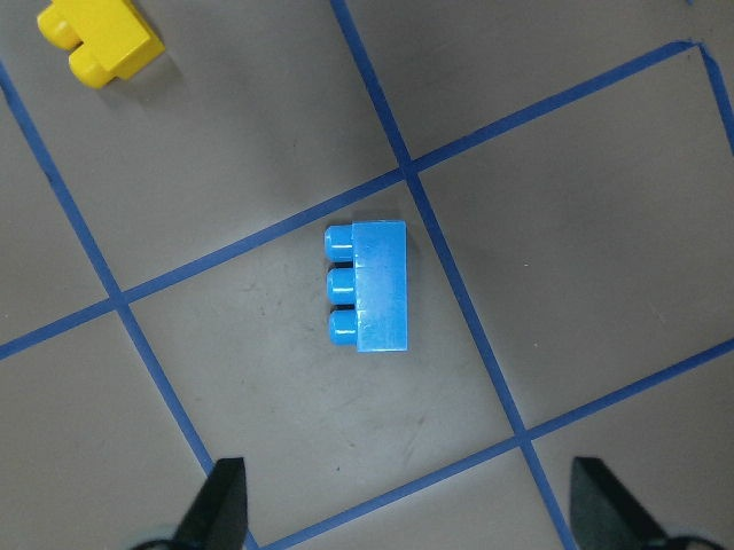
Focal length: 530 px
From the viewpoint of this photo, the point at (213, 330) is 41 cm away.
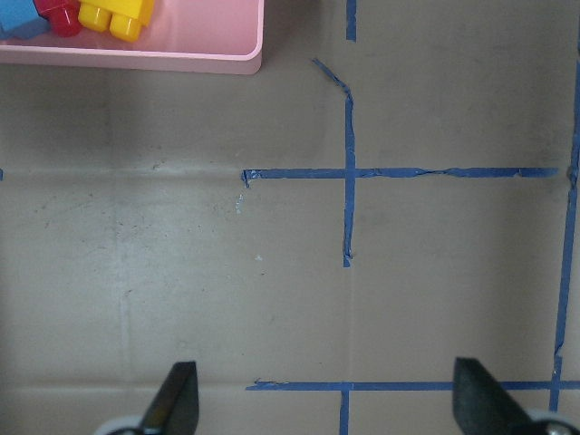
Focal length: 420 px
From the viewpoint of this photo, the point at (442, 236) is 45 cm away.
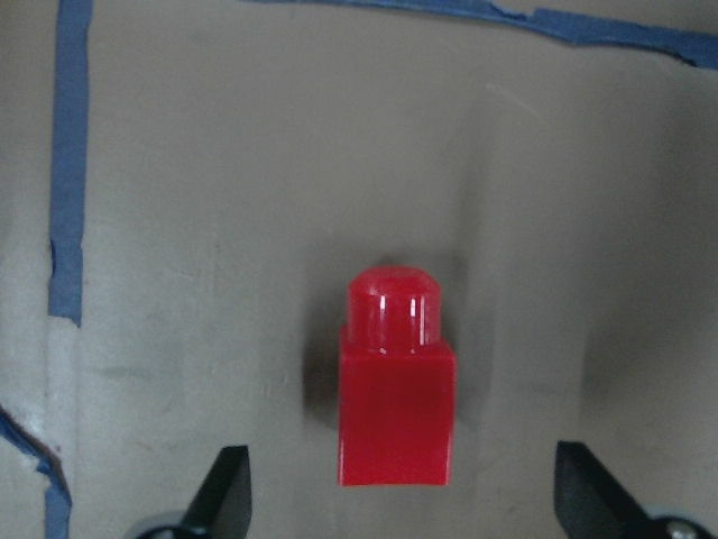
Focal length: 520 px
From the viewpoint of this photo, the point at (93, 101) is 15 cm away.
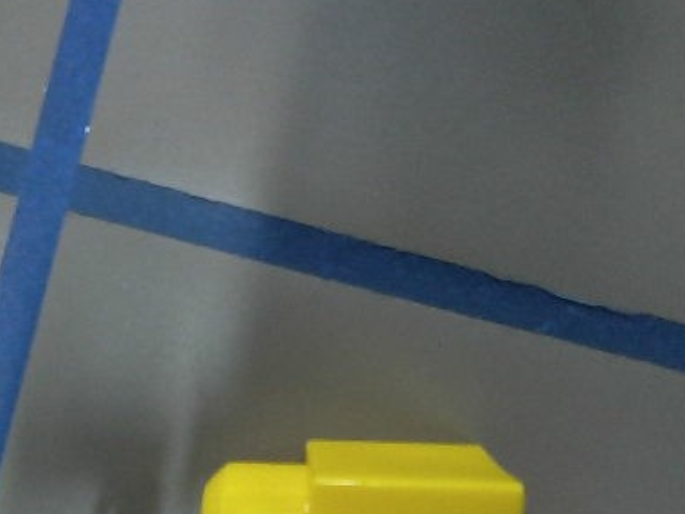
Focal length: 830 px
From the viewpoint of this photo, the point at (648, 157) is 18 cm away.
